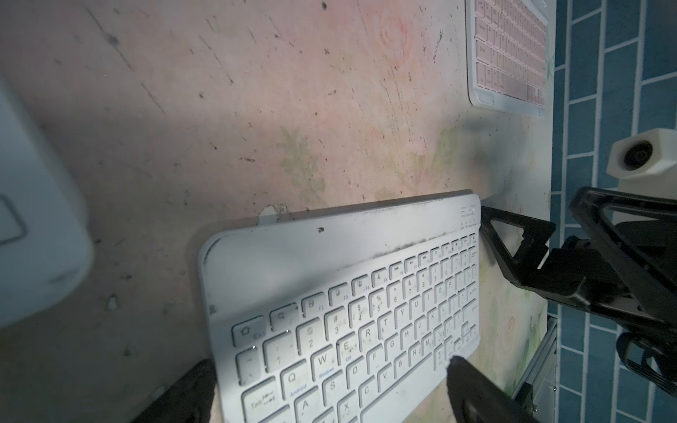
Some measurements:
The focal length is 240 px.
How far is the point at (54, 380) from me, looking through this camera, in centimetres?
7.0 cm or so.
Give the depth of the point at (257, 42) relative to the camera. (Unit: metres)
0.099 m from the camera.
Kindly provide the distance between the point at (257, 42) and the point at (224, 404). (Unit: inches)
5.5 in or so.
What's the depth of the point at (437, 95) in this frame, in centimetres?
About 18.3 cm from the camera.
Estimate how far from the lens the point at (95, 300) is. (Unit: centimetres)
Roughly 7.4 cm.
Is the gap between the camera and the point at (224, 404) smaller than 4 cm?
No.
